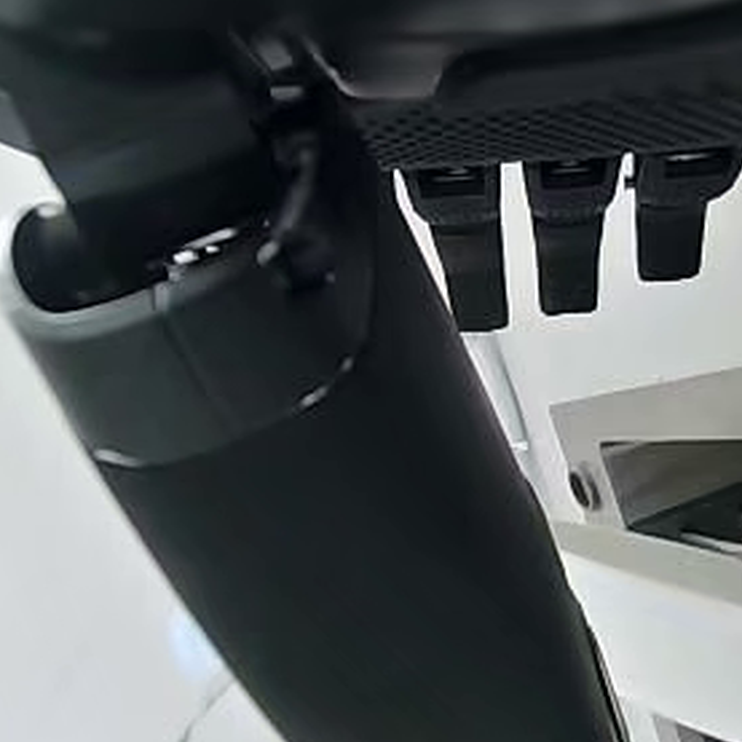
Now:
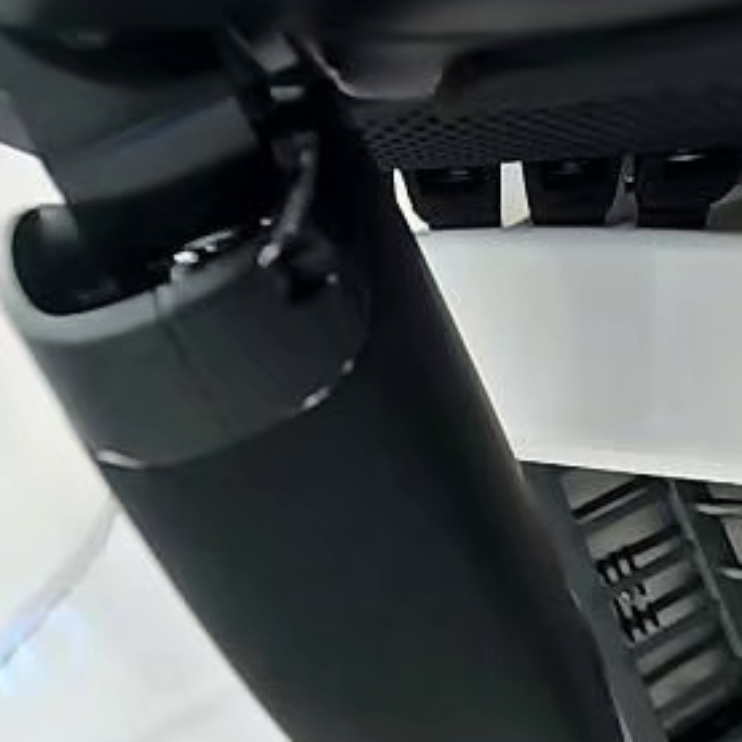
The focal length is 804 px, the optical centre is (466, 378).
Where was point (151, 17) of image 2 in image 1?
on the gripper
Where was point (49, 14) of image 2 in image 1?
on the gripper
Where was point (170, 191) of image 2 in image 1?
on the gripper
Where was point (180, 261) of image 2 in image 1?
on the gripper
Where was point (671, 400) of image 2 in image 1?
out of view
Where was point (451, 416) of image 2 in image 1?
on the gripper
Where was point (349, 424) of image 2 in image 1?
on the gripper
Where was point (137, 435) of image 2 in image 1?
on the gripper
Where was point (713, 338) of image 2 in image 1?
out of view
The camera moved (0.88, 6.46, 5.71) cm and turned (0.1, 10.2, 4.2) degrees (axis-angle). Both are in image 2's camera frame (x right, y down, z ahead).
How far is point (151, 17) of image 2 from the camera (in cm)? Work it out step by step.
Match in image 1: it moves with the camera, so can't triangulate
Estimated depth: about 5.2 cm
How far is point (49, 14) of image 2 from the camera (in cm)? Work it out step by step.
Match in image 1: it moves with the camera, so can't triangulate
Estimated depth: about 5.1 cm
